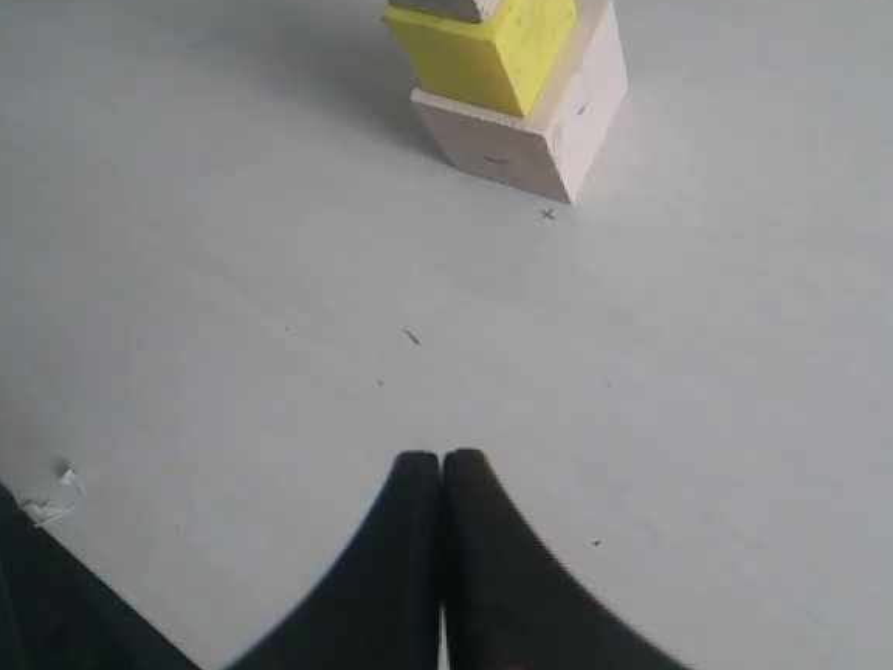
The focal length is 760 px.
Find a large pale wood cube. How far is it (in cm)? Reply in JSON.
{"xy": [538, 154], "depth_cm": 39.5}
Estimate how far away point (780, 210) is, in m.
0.397
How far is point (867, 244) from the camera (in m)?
0.377
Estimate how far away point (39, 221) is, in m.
0.597
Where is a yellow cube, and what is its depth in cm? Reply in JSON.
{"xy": [493, 62], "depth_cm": 33.7}
